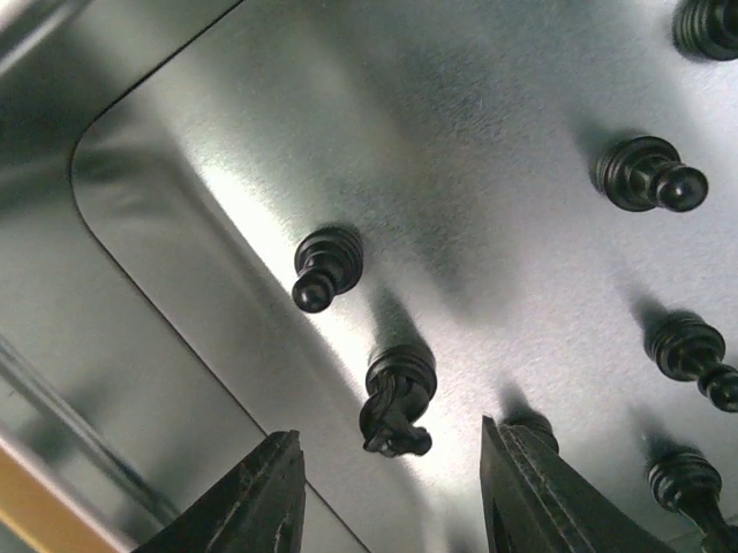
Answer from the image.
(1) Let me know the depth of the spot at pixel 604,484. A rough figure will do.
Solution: 137 mm.
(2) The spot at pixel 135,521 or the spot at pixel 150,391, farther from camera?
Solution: The spot at pixel 150,391.
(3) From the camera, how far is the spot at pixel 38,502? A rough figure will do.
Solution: 82 mm.
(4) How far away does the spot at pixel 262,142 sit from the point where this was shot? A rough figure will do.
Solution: 111 mm.
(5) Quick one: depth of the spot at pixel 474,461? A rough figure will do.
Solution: 138 mm.
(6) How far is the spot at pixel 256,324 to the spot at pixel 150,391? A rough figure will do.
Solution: 38 mm.
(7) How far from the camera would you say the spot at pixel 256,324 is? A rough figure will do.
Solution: 128 mm.
